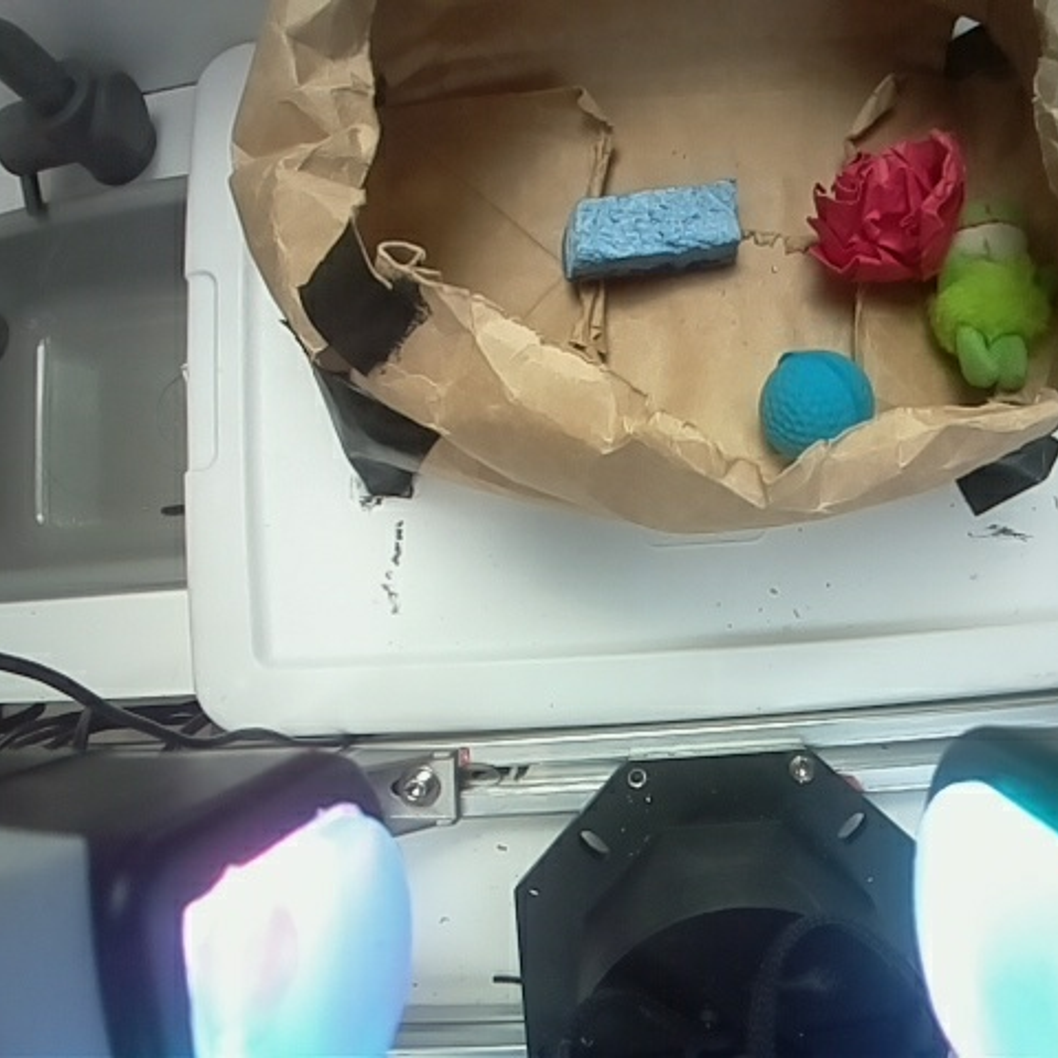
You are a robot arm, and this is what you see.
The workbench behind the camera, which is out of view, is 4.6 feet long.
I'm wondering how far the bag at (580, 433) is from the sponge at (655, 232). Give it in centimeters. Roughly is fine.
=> Looks like 14 centimeters.
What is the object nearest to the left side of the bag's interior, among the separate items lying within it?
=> It is a blue rectangular sponge.
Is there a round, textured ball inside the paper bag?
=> Yes, there is a round, textured ball inside the paper bag.
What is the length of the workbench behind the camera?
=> The workbench behind the camera is 4.6 feet long.
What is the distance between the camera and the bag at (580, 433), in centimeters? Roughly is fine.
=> It's roughly 17 centimeters from the lens.
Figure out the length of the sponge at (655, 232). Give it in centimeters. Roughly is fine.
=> That's around 7 centimeters.
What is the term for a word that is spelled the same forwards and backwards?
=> Such a word is called a palindrome.
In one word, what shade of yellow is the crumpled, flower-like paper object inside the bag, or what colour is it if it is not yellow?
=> Red
